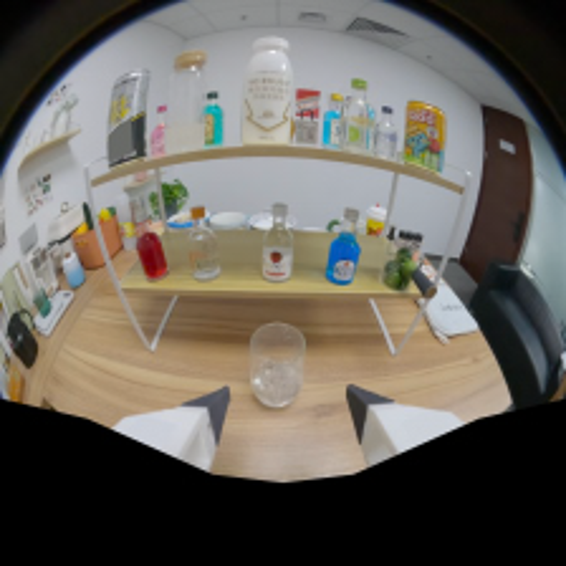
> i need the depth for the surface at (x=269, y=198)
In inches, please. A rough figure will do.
Roughly 78 in
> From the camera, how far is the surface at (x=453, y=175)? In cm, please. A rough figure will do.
Roughly 169 cm
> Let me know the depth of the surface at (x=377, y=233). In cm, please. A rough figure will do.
Roughly 69 cm
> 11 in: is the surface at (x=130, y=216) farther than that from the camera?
Yes
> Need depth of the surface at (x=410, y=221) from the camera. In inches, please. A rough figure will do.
Roughly 82 in
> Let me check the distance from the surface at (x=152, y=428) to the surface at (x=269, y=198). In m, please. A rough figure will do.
Roughly 2.10 m
